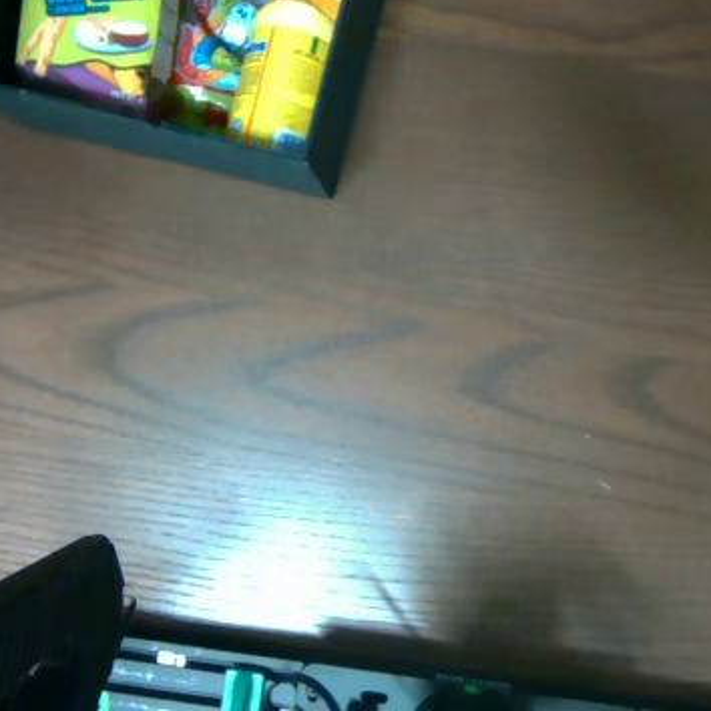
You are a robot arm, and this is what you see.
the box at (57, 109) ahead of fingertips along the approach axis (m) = 0.30
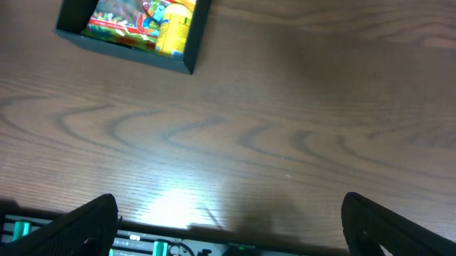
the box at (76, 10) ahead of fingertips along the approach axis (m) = 0.35
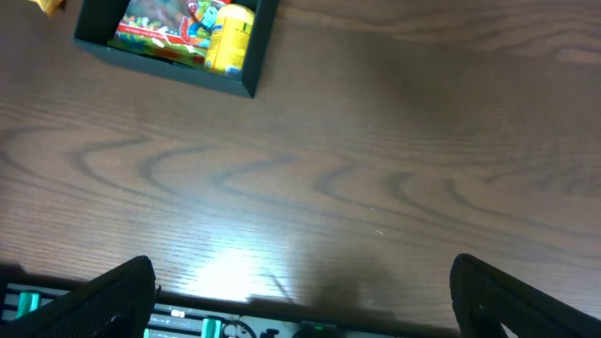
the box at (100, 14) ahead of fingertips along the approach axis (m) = 0.35
